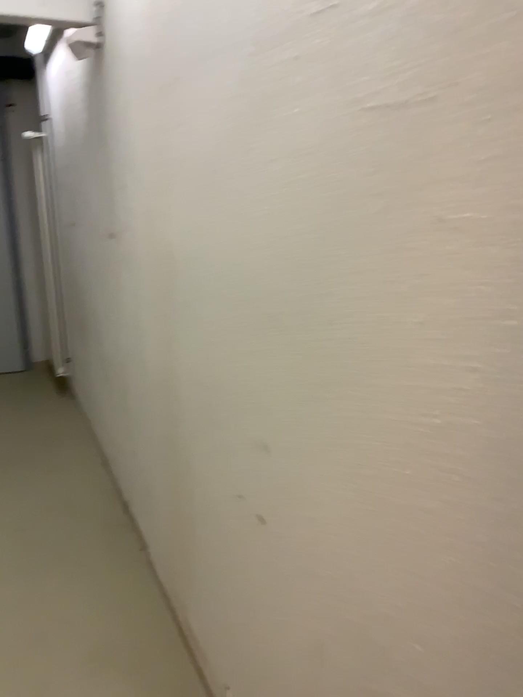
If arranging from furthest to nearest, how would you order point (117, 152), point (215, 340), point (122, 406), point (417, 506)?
point (122, 406) → point (117, 152) → point (215, 340) → point (417, 506)

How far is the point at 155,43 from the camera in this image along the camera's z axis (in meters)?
1.57

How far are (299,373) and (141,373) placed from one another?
4.01 feet

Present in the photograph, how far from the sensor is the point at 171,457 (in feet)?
6.16

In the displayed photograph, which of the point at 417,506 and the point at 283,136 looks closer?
the point at 417,506

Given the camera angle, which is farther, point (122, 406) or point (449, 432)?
point (122, 406)

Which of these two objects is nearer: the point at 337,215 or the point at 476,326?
the point at 476,326

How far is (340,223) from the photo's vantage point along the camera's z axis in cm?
86

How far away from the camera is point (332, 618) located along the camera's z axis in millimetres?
1022

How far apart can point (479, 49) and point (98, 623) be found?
2.15 m

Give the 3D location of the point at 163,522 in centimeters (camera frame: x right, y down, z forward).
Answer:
(-35, 66, 209)

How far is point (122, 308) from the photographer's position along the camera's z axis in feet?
7.66

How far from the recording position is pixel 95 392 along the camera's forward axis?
332 cm

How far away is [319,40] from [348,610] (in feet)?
2.97

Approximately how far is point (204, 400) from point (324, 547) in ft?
1.95

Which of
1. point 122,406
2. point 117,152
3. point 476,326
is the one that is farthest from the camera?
point 122,406

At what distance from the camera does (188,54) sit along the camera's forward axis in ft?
4.43

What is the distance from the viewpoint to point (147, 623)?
209 centimetres

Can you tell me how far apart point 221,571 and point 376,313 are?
3.43ft

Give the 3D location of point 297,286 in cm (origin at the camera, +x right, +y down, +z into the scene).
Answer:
(6, -9, 100)

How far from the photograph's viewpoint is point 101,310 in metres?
2.84

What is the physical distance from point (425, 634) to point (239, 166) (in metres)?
0.87

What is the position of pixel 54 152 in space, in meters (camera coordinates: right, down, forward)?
(-1.23, -1.12, 3.45)
